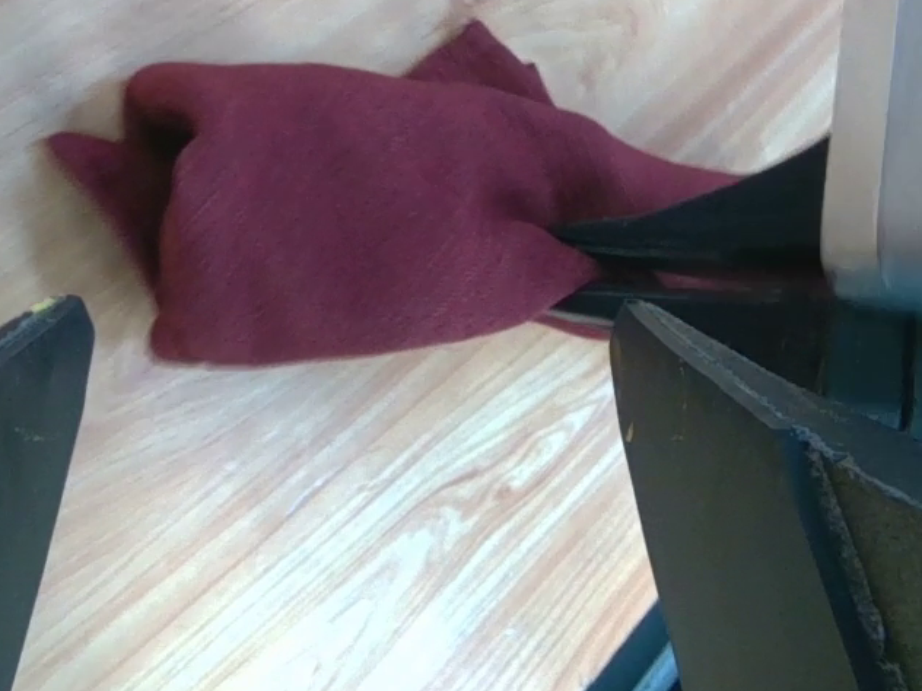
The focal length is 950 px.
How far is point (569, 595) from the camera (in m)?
0.291
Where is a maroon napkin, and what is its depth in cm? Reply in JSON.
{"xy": [331, 198], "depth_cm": 21.3}
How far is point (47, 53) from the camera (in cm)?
20.9
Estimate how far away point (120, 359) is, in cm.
21.7
